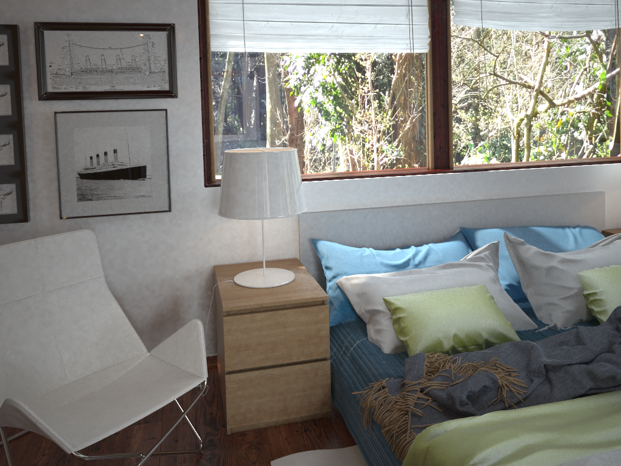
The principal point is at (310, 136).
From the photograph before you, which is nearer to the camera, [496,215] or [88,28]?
[88,28]

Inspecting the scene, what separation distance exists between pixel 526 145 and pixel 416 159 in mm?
727

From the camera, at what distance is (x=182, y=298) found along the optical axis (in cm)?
264

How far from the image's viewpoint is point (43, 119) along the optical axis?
8.09ft

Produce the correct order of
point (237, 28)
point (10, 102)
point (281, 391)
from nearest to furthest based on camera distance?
point (281, 391)
point (10, 102)
point (237, 28)

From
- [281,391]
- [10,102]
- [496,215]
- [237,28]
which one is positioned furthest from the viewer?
[496,215]

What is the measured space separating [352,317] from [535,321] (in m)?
0.81

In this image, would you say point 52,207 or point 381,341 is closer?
point 381,341

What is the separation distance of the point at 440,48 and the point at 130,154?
5.91 ft

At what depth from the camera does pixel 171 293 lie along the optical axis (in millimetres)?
2628

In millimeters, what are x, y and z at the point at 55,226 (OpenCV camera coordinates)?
(-1201, 419, 2493)

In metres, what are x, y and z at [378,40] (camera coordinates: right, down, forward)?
(0.38, -0.53, 2.92)

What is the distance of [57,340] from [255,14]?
1753 mm

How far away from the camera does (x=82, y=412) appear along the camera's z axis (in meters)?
1.75

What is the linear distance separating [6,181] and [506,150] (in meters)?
2.69

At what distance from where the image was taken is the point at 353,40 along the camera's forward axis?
289 centimetres

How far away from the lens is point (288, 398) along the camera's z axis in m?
2.13

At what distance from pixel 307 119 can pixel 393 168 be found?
579mm

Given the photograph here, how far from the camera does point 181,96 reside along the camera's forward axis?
2608 millimetres

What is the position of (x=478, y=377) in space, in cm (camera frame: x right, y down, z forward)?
(53, 76, 167)

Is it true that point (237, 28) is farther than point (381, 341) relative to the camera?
Yes

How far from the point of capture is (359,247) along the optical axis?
270 centimetres

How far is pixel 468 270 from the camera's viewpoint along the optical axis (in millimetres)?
2408
